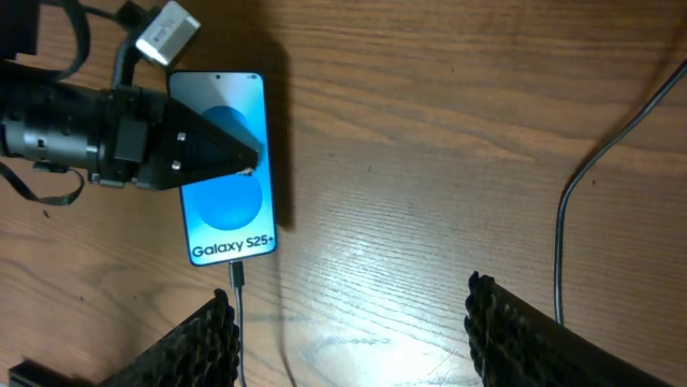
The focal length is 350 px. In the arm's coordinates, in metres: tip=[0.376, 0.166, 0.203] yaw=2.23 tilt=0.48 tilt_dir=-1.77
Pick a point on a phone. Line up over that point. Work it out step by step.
Phone: pixel (228, 208)
Spot straight below the gripper: (421, 216)
Gap right in the picture ≈ -0.152 m
Gap up in the picture ≈ 0.006 m
Picture right, in the arm's axes = (cos(yaw), sin(yaw)) = (cos(2.23), sin(2.23)) = (-0.612, 0.790)
Picture up, in the arm's axes = (-sin(yaw), cos(yaw)) = (-0.790, -0.612)
Move = gap right × picture right + gap up × picture up = -0.152 × (-0.612, 0.790) + 0.006 × (-0.790, -0.612) = (0.088, -0.124) m
Target = tip + move = (0.376, 0.166) + (0.088, -0.124) = (0.464, 0.042) m
Length of the move = √(0.088² + (-0.124)²) = 0.152 m
Lined up to begin with (within 0.02 m)? 0.152 ≥ 0.02, so no
